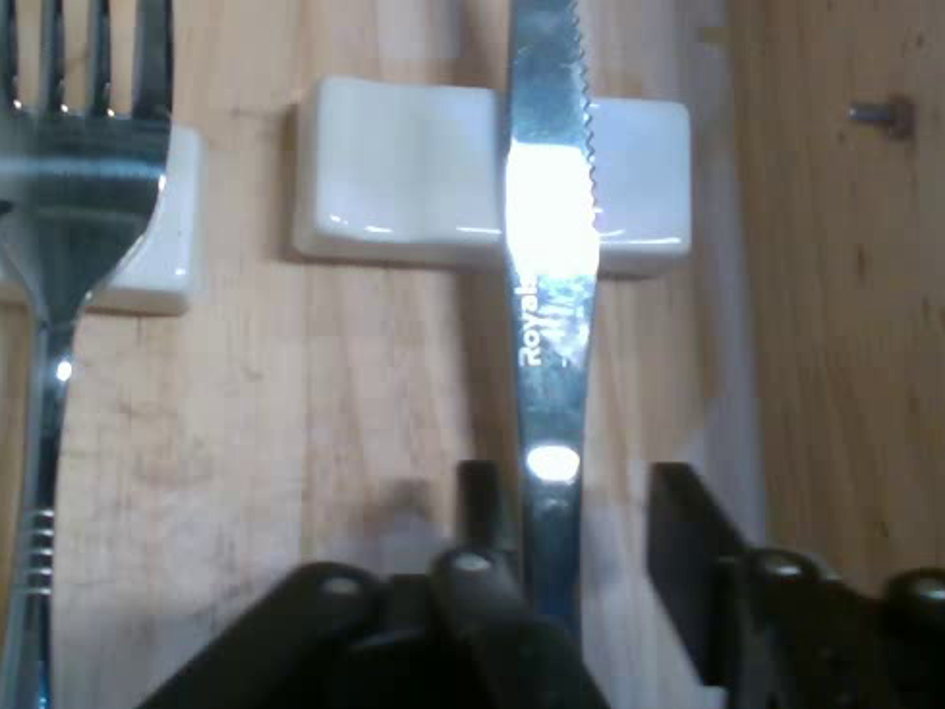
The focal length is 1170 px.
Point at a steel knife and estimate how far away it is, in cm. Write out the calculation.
Position in the image: (547, 221)
Opposite edges: (509, 279), (596, 274)
Apparent size = √((596 − 509)² + (279 − 274)²) = 87 px
True size ≈ 1.6 cm
Distance from the camera = focal length × true size ÷ apparent size = 1170 × 1.6 ÷ 87 = 21.5 cm
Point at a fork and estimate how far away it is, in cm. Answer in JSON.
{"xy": [64, 165], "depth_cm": 19.7}
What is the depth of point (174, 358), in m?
0.218
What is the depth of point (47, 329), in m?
0.199
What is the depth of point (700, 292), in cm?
23.8
